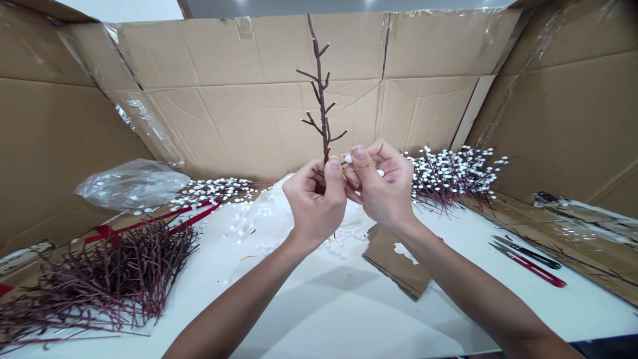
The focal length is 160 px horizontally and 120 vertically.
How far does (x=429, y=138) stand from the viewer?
2.045 ft

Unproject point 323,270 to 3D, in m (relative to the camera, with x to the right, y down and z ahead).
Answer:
(-0.001, 0.228, 0.296)

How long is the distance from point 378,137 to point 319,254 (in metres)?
0.53

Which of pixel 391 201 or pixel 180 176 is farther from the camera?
pixel 180 176

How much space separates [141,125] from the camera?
1.664 feet

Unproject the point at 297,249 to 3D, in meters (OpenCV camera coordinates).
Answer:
(-0.025, 0.090, 0.151)

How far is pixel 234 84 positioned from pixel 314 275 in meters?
0.67

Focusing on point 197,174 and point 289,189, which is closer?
point 289,189

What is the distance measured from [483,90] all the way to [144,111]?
1.06m

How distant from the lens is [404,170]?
0.482 ft

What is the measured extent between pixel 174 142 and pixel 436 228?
88.2 centimetres

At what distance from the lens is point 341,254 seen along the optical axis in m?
0.33

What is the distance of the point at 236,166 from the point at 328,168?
0.60 m

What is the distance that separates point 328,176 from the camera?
0.477 ft

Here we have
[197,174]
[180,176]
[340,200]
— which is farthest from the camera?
[197,174]

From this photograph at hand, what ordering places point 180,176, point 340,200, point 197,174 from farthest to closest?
1. point 197,174
2. point 180,176
3. point 340,200

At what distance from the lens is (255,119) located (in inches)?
21.41

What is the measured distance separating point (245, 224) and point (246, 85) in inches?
20.96

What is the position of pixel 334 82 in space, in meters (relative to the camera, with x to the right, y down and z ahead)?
(0.030, -0.386, 0.491)

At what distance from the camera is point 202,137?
22.30 inches

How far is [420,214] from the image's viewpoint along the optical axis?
0.44 m

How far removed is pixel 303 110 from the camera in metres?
0.54

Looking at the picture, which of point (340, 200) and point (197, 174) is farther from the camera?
point (197, 174)
